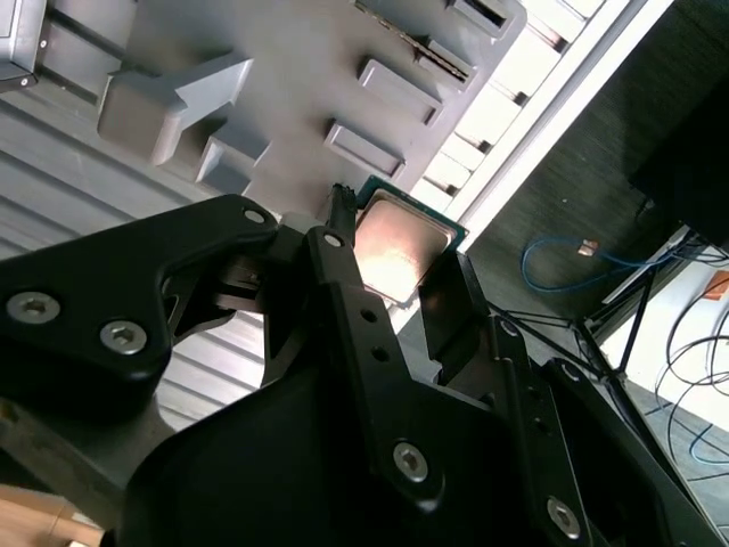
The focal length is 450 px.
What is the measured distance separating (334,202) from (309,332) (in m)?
0.058

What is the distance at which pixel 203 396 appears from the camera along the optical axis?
18.61 inches

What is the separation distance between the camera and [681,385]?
1411mm

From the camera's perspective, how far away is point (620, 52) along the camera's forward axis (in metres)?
0.295

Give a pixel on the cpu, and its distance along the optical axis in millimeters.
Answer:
(401, 233), 148 millimeters

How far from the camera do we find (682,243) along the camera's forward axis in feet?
3.272

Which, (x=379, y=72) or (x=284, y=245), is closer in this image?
(x=284, y=245)

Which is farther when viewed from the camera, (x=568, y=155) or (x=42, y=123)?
(x=568, y=155)

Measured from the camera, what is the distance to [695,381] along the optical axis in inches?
54.84

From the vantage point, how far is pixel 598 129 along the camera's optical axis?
3.741 ft

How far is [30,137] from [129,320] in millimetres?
361

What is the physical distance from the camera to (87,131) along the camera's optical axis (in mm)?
335

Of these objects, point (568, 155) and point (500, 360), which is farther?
point (568, 155)

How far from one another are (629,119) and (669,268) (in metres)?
0.405

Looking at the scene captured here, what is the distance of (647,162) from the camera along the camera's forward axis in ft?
3.835

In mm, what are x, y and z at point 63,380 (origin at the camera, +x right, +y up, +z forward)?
(-41, -15, 61)

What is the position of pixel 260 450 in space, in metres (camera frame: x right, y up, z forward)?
(-0.014, -0.025, 0.063)

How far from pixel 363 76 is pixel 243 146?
9.2 centimetres
